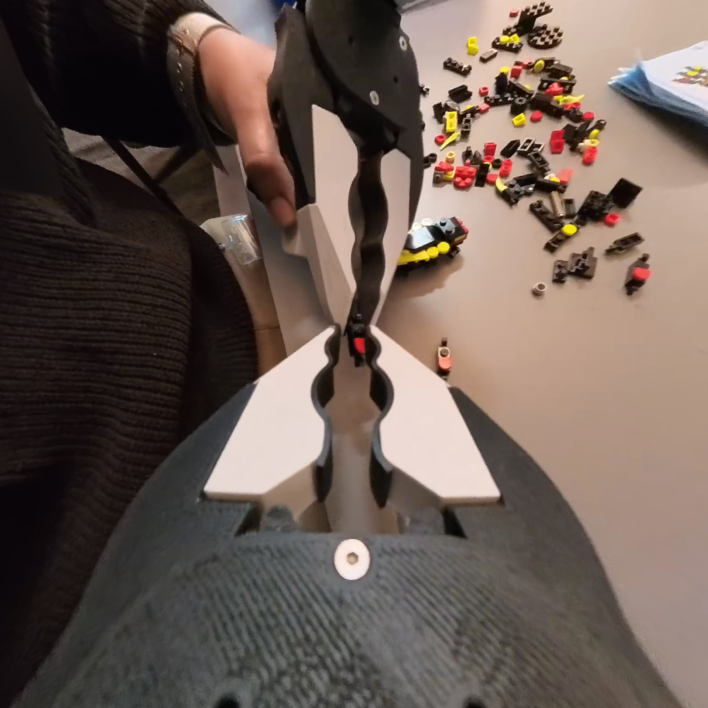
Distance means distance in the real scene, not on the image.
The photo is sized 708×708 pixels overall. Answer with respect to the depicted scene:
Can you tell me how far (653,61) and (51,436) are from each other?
498 mm

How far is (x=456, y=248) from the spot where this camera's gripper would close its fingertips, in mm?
114

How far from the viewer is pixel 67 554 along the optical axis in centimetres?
14.4

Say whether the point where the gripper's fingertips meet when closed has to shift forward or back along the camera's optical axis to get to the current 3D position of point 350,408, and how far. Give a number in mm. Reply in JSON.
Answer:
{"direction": "forward", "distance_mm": 39}

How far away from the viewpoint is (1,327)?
12.8cm

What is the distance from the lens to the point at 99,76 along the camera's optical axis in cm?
21.1

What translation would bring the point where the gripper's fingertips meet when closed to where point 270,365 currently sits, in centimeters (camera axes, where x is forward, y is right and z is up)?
(10.5, -7.3, -2.4)

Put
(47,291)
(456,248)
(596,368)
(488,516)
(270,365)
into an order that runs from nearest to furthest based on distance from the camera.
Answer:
1. (488,516)
2. (47,291)
3. (596,368)
4. (456,248)
5. (270,365)

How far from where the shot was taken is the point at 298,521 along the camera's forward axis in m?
0.173

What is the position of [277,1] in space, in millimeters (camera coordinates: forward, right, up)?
(387, -100, 459)

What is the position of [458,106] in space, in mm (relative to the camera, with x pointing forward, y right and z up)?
(269, 95, 224)

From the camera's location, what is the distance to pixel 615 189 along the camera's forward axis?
213 mm

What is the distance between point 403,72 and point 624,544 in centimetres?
26.6

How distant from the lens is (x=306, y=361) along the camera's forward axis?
0.346 ft

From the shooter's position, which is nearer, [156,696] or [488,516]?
[156,696]

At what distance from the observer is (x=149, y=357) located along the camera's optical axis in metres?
0.167

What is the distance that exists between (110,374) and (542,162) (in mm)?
329

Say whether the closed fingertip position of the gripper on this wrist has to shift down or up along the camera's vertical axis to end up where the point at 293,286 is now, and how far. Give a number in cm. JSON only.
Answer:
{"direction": "up", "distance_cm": 3.8}

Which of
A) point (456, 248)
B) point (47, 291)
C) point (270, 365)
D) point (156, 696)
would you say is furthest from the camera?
point (270, 365)

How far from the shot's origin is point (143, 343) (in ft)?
0.545

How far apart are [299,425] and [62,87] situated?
0.319 m

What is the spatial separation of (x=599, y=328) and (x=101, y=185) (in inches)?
13.24

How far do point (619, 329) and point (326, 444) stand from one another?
0.210 meters

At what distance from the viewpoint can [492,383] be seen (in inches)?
7.30

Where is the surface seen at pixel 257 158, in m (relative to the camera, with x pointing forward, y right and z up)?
(0.150, -0.049, 0.099)

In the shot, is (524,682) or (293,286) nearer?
(524,682)
